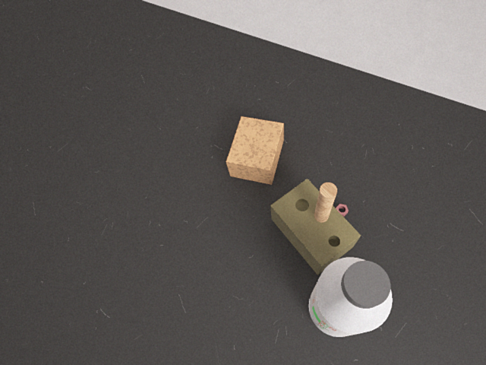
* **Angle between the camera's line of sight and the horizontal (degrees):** 63
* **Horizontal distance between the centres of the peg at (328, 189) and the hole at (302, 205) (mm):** 23
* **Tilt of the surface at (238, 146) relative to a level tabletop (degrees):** 0
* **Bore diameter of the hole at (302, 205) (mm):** 15
